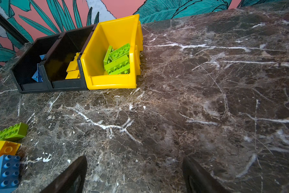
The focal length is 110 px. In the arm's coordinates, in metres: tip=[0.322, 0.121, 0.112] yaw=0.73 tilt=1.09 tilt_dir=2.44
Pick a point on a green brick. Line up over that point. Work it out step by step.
Green brick: pixel (12, 131)
Where the gripper would land: (148, 170)
Gap right in the picture ~ -0.330 m
Gap up in the picture ~ 0.082 m
Picture right, in the arm's axes = (cos(yaw), sin(yaw)) = (cos(0.73), sin(0.73)) = (0.745, 0.667)
Picture up, in the arm's axes = (-sin(yaw), cos(yaw)) = (-0.667, 0.745)
Move = gap right * picture right + gap up * picture up = -0.330 * (0.745, 0.667) + 0.082 * (-0.667, 0.745) = (-0.301, -0.159) m
Goal = tip + move = (0.322, 0.121) + (-0.301, -0.159) = (0.021, -0.038) m
Length of the move = sqrt((-0.301)**2 + (-0.159)**2) = 0.340 m
Lined up before the move (within 0.02 m)? 0.340 >= 0.02, so no
